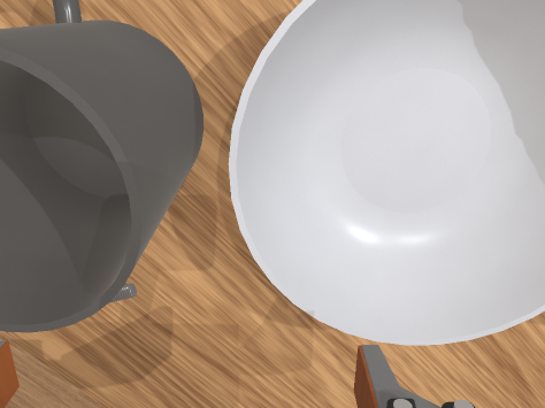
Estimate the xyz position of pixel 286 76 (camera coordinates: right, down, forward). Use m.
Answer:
(0.006, -0.051, 0.197)

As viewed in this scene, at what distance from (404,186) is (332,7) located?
96mm

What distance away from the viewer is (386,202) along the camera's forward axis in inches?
9.53

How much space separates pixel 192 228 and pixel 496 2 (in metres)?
0.17

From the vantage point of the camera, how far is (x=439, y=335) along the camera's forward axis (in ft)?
0.73

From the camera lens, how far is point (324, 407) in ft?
0.99

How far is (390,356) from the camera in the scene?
28.4cm

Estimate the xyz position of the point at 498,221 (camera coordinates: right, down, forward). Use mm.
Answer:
(111, 9, 235)

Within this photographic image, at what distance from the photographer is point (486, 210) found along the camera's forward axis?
23.8 cm

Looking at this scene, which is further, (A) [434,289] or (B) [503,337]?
(B) [503,337]

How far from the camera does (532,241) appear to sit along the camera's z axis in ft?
0.74

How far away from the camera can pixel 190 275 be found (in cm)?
26.6

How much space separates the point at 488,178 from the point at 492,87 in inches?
1.71

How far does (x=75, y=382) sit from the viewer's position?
299 millimetres

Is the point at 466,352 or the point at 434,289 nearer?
the point at 434,289

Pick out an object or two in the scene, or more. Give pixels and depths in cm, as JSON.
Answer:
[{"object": "mug", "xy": [30, 160], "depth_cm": 22.7}, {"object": "bowl", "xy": [440, 143], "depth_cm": 23.0}]

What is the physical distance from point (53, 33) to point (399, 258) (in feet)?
0.59
